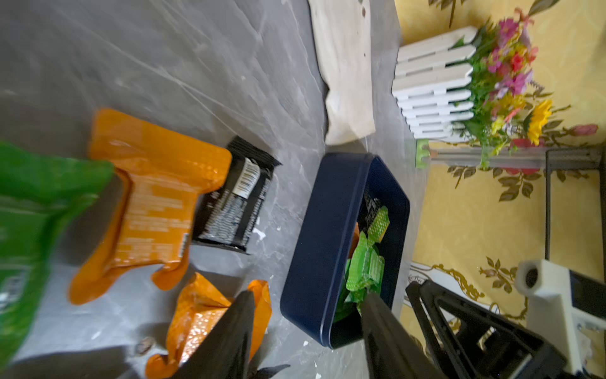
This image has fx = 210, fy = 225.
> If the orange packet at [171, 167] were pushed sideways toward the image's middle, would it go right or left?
right
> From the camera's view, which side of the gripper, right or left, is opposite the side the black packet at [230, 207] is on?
right
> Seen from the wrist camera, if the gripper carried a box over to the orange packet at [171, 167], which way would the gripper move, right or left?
left
